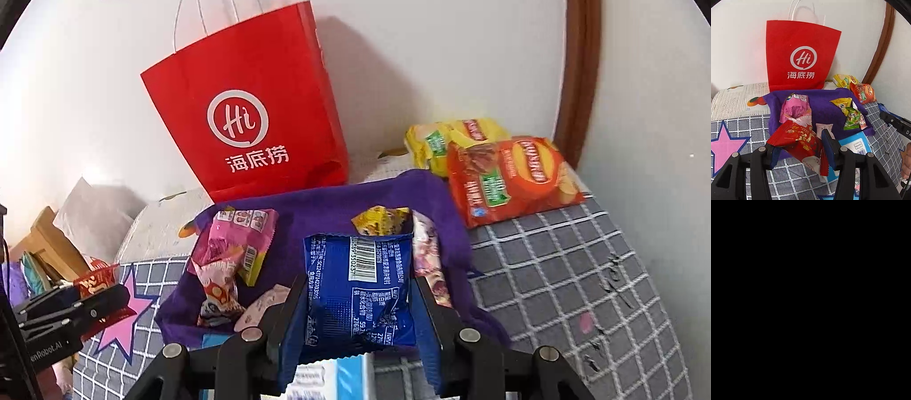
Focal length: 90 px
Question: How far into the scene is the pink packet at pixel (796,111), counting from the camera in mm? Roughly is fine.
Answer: 253 mm

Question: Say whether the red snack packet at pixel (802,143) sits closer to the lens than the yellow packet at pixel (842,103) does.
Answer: yes

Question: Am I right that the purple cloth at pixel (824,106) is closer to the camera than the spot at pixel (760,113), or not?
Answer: no

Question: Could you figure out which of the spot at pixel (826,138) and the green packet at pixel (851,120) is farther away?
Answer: the green packet at pixel (851,120)

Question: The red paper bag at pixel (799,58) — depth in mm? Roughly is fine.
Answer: 269 mm

